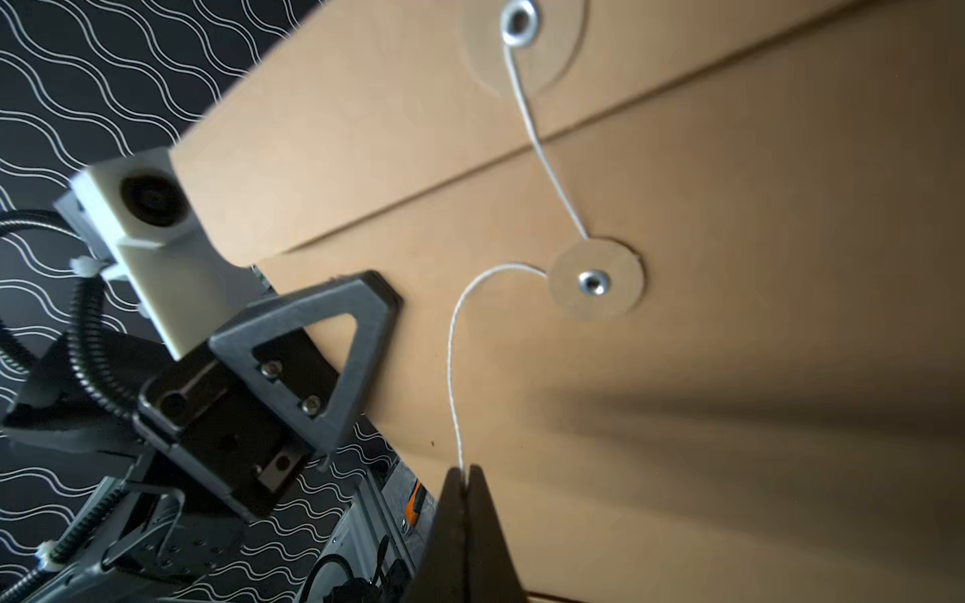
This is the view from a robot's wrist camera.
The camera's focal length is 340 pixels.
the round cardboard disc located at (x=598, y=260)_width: 2.2 centimeters
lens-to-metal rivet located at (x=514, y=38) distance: 5.9 centimeters
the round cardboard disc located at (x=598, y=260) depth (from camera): 7.8 centimeters
